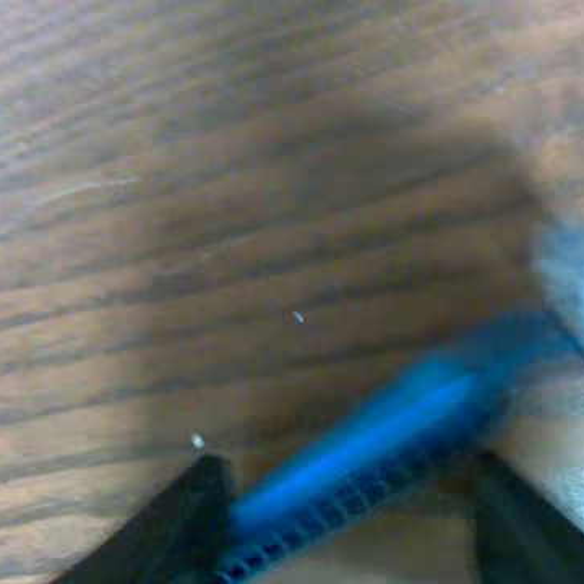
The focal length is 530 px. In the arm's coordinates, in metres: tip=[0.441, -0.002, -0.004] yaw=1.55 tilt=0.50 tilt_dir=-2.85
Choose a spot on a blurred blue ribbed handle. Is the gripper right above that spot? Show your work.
Blurred blue ribbed handle: at (383, 438)
Going straight down, the gripper lands at: (333, 480)
Offset right in the image ≈ 0.010 m
Offset up in the image ≈ 0.010 m
Image right, in the arm's axes = (cos(yaw), sin(yaw)) = (cos(1.55), sin(1.55)) = (0.021, 1.000)
Image up, in the arm's axes = (-sin(yaw), cos(yaw)) = (-1.000, 0.021)
Move = offset right × image right + offset up × image up = 0.010 × (0.021, 1.000) + 0.010 × (-1.000, 0.021) = (-0.010, 0.010) m
Goal = tip + move = (0.441, -0.002) + (-0.010, 0.010) = (0.431, 0.008) m
Length of the move = √((-0.010)² + 0.010²) = 0.014 m
Lined up (within 0.02 m)? 0.014 < 0.02, so yes
